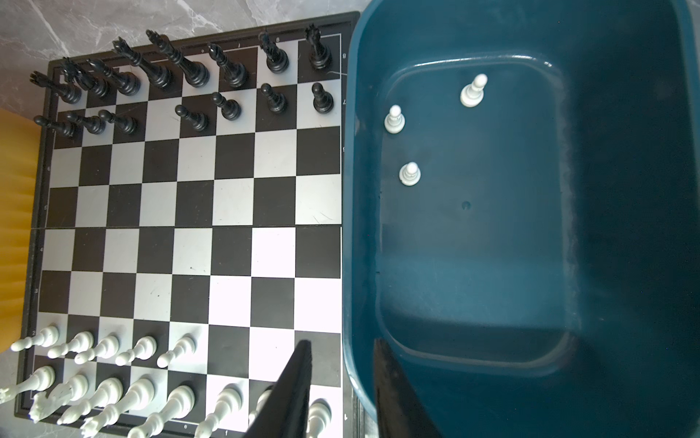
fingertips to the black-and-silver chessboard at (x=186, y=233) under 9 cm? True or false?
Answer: false
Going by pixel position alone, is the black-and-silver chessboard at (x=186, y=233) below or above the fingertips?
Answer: above
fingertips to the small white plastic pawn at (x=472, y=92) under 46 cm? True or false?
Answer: true
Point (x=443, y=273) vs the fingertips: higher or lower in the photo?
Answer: higher
